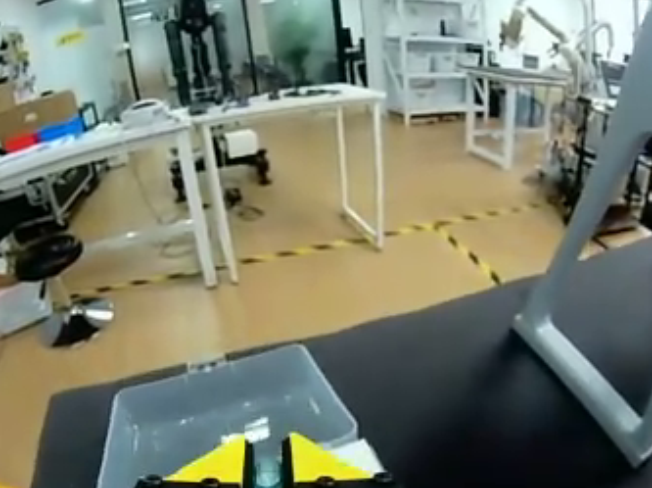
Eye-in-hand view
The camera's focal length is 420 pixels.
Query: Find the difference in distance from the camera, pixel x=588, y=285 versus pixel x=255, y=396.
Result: 12.8 cm
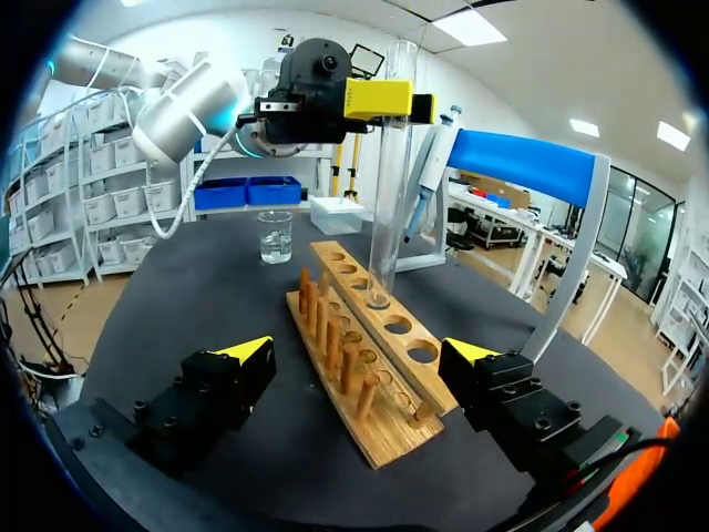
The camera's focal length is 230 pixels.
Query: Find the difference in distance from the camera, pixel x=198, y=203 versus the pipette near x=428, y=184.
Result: 108.3 cm
